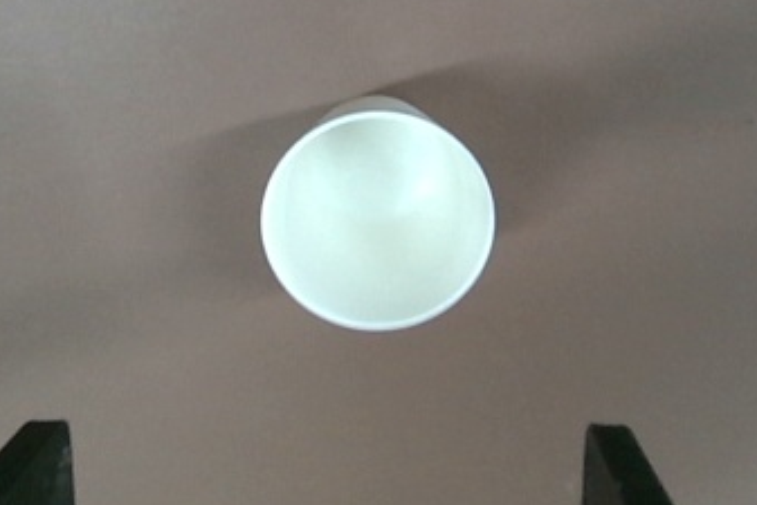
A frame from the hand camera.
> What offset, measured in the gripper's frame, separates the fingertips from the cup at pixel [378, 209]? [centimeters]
0.8 right, 1.5 up, 21.1 forward
